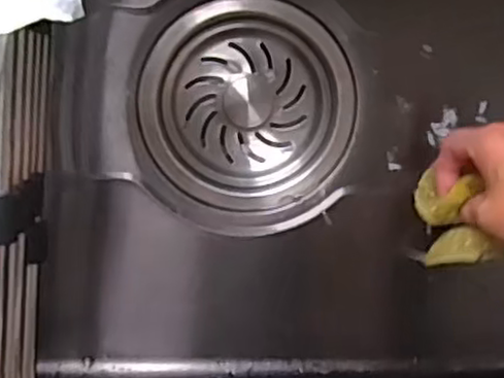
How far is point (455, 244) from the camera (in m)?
0.457
